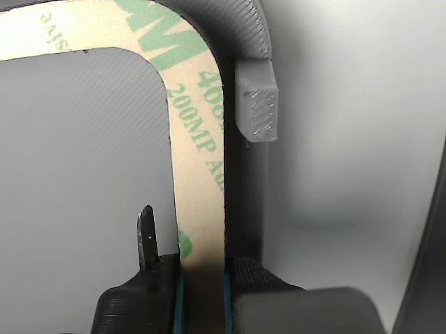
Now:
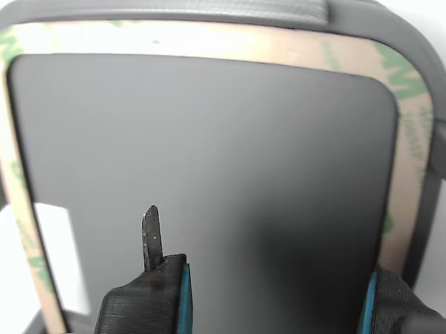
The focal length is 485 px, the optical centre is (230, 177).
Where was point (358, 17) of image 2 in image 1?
out of view
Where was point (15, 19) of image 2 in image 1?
out of view
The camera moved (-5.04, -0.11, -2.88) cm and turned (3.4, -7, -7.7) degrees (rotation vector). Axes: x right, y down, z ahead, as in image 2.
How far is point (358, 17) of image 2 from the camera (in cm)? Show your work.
Match in image 1: out of view, so can't triangulate
Depth by eye ≈ 12.7 cm
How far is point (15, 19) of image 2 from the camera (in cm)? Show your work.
Match in image 1: out of view, so can't triangulate
Depth by eye ≈ 14.3 cm
